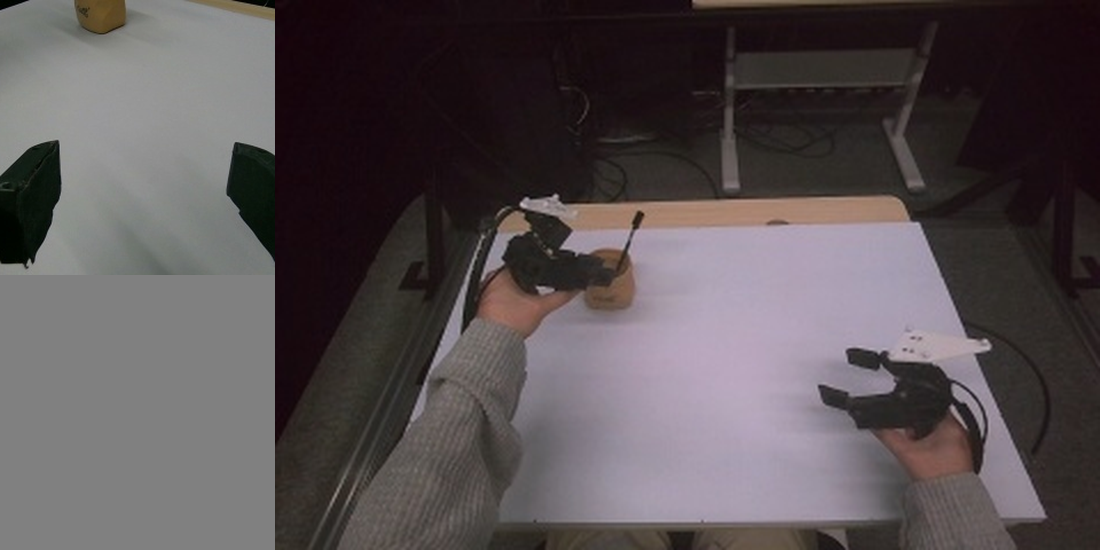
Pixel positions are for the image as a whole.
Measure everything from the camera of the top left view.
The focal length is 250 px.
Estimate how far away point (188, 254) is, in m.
0.15
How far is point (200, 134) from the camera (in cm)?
21.9
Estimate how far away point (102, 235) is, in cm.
16.8
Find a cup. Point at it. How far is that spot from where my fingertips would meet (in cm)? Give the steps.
Where the fingertips would meet: pixel (139, 151), depth ≈ 11.2 cm
Cup: pixel (100, 15), depth ≈ 36.6 cm
Forward = object depth − fingertip depth = 36.6 − 11.2 = 25.4 cm
Right of the fingertips ≈ -3.8 cm
Down from the fingertips ≈ -18.6 cm
Straight-line distance = √(forward² + right² + down²) = √(25.4² + (-3.8)² + (-18.6)²) = 31.7 cm
